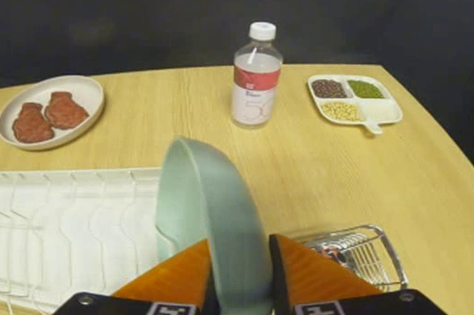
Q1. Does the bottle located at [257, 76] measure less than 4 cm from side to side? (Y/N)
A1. N.

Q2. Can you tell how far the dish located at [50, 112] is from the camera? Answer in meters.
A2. About 0.430 m.

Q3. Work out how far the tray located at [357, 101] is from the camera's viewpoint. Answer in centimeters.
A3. About 50.3 cm.

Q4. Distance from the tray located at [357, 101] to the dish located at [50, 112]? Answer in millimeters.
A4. About 534 mm.

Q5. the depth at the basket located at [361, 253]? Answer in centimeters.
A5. About 28.7 cm.

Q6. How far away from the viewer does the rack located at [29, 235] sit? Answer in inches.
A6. About 11.0 in.

